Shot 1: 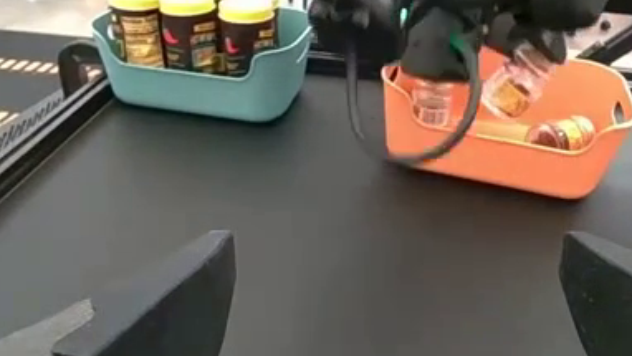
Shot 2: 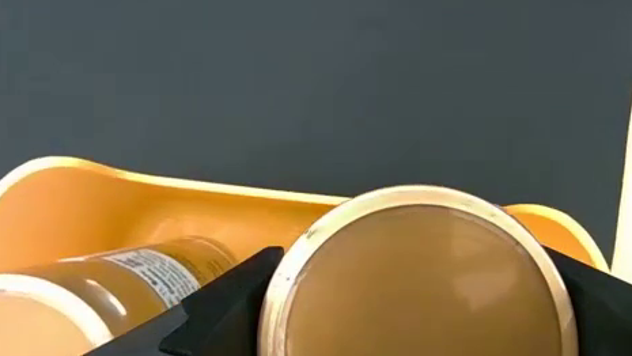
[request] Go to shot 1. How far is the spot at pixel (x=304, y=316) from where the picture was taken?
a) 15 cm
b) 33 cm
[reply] b)
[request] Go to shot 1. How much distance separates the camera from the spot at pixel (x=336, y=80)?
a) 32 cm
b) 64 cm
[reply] b)
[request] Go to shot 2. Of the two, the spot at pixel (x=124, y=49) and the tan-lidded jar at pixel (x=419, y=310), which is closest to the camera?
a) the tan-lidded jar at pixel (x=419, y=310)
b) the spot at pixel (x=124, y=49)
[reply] a)
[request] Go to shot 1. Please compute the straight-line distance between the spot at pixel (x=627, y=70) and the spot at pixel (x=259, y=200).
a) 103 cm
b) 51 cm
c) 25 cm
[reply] b)
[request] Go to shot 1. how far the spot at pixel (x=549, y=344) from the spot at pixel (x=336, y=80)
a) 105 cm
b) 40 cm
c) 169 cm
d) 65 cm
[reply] b)
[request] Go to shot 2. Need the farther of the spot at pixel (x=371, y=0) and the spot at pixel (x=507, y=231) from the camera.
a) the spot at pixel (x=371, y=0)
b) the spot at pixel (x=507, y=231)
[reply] a)
